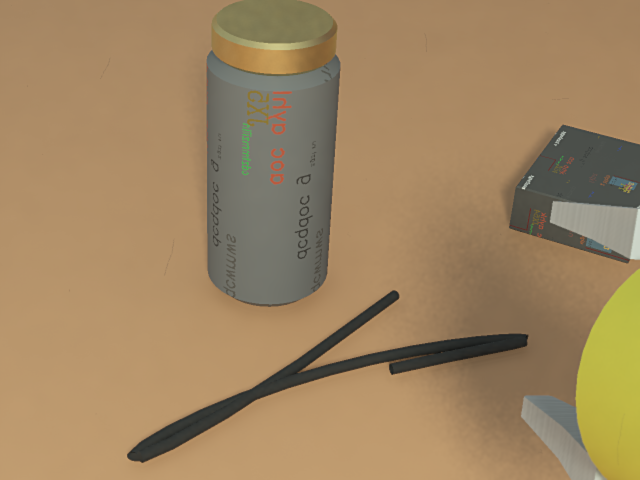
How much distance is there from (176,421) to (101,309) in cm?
9.3

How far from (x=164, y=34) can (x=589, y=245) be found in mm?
365

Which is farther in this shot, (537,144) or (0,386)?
(537,144)

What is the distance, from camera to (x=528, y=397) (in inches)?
12.91

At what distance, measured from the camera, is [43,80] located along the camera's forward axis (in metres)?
0.759

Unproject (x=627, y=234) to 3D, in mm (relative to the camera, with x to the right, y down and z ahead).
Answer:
(73, -1, 273)

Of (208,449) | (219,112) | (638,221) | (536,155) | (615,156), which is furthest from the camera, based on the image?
(536,155)

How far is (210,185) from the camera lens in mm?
541

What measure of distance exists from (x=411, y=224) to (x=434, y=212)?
0.019 metres

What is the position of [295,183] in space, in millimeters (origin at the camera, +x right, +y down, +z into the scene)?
(-11, -25, 522)

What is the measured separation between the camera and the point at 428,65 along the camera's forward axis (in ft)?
2.652

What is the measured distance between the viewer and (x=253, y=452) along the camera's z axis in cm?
48.0

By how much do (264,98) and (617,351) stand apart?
276 millimetres

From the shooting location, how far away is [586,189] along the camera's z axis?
0.620 metres

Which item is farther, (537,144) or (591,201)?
(537,144)

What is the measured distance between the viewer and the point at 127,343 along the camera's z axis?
536mm

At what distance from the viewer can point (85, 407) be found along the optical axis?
0.498 meters
